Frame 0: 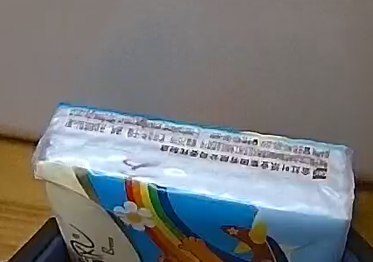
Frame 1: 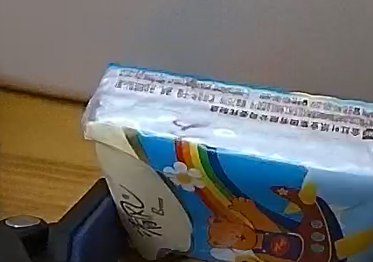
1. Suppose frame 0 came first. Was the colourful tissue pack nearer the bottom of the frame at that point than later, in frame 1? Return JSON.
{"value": "yes"}
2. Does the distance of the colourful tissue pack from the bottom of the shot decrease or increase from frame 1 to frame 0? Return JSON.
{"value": "decrease"}
